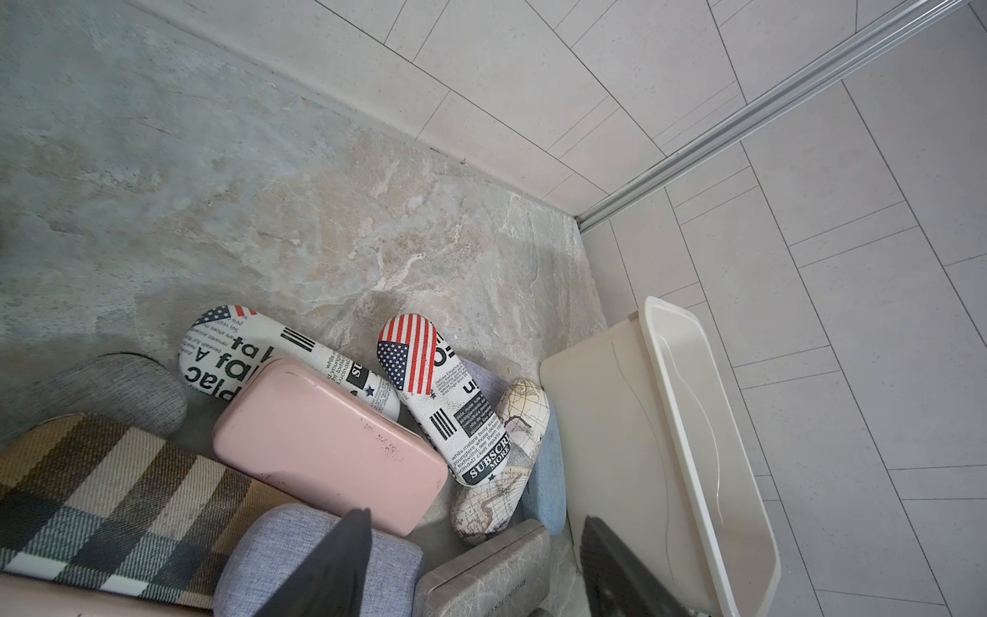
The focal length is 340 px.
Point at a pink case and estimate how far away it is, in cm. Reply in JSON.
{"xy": [296, 433], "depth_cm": 22.3}
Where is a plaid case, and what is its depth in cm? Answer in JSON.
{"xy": [128, 517], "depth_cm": 15.9}
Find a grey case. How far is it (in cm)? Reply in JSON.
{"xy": [495, 581], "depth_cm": 27.8}
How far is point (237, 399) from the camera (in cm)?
21.0
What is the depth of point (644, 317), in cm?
37.2
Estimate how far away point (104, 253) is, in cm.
22.2
